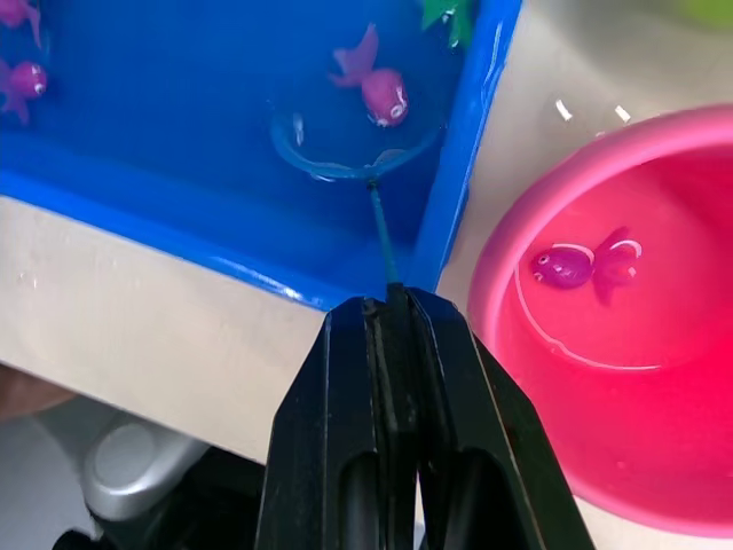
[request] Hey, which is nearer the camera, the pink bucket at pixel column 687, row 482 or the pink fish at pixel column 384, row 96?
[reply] The pink bucket.
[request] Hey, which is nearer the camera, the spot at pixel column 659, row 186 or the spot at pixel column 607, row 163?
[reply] The spot at pixel column 607, row 163.
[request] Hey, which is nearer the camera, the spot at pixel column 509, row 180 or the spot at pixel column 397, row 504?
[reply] The spot at pixel column 397, row 504.
